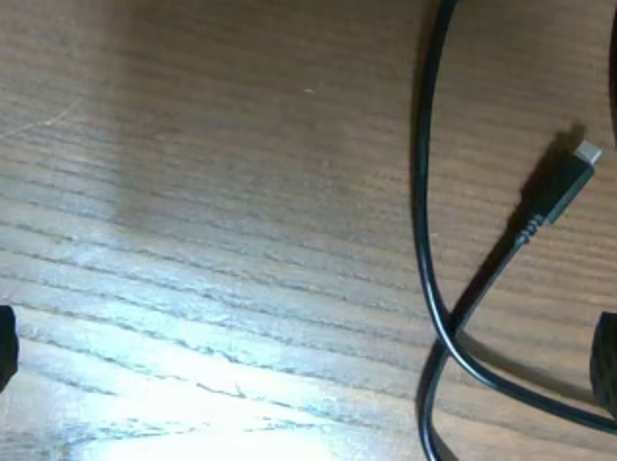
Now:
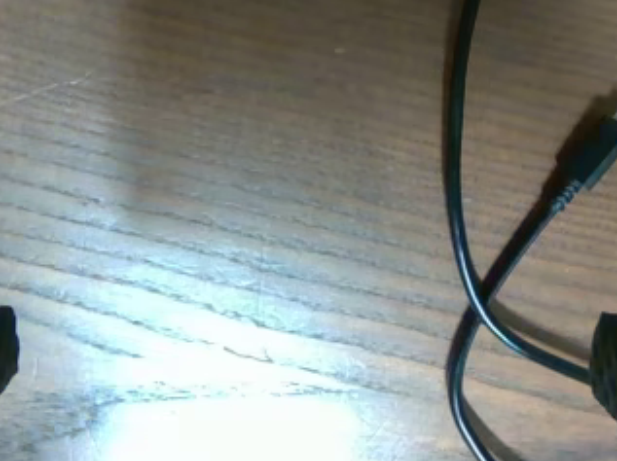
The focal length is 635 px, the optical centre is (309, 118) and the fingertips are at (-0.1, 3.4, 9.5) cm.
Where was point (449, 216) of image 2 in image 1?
[416, 250]
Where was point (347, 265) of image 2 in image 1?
[318, 300]
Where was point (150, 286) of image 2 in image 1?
[124, 323]
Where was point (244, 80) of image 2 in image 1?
[215, 120]
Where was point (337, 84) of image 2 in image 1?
[307, 123]
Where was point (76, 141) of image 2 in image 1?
[51, 180]
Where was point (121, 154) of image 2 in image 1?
[96, 193]
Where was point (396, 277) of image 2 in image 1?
[366, 311]
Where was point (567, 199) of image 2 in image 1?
[531, 232]
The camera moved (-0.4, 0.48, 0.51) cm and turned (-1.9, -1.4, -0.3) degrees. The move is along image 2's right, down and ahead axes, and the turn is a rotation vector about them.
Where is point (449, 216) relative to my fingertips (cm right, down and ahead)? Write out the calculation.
Same point in image 1: (416, 250)
Lens distortion: small
With the camera's turn undone = (416, 250) rotated by (1.9, 1.4, 0.3) degrees = (431, 229)
Disparity in x = 431 − 449 = -18 px
Pixels from centre = 431 − 309 = 122 px
Depth = (focal length × move right − pixels from centre × move ahead) / disparity = (635 × (-0.4) − 122 × 0.51) / (-18) = (-254 − 62.22) / (-18) = -316.22 / (-18) = 17.6 cm
Right of the camera = (x − centre x) × depth / focal length = (449 − 309) × 17.6 / 635 = 3.9 cm
Down from the camera = (y − centre y) × depth / focal length = (216 − 118) × 17.6 / 635 = 2.7 cm
From the fingertips = (right, down, depth) − fingertips = (3.9, 2.7, 17.6) − (-0.1, 3.4, 9.5) = (4.0, -0.7, 8.1) cm
Would closing now pinch that exact spot? no
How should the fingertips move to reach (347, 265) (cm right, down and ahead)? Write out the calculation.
Same point in image 1: (318, 300)
Lens distortion: small
With the camera's turn undone = (318, 300) rotated by (1.9, 1.4, 0.3) degrees = (332, 278)
Disparity in x = 332 − 347 = -15 px
Pixels from centre = 332 − 309 = 23 px
Depth = (focal length × move right − pixels from centre × move ahead) / disparity = (635 × (-0.4) − 23 × 0.51) / (-15) = (-254 − 11.73) / (-15) = -265.73 / (-15) = 17.7 cm
Right of the camera = (x − centre x) × depth / focal length = (347 − 309) × 17.7 / 635 = 1.1 cm
Down from the camera = (y − centre y) × depth / focal length = (265 − 118) × 17.7 / 635 = 4.1 cm
From the fingertips = (right, down, depth) − fingertips = (1.1, 4.1, 17.7) − (-0.1, 3.4, 9.5) = (1.2, 0.7, 8.2) cm
Would closing now pinch that exact spot? no
